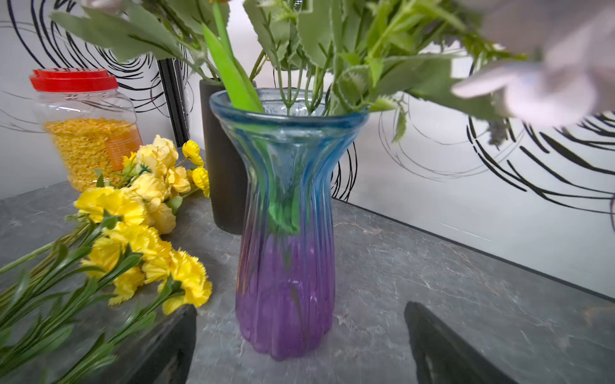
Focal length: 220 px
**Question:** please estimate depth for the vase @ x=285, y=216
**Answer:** Depth: 156 millimeters.

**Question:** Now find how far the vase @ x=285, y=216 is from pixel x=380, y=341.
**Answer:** Estimated: 182 millimeters.

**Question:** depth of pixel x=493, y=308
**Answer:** Depth: 271 millimeters.

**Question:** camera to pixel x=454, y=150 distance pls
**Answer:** Around 358 millimeters.

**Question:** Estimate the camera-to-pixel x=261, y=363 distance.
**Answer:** The depth is 209 millimeters.

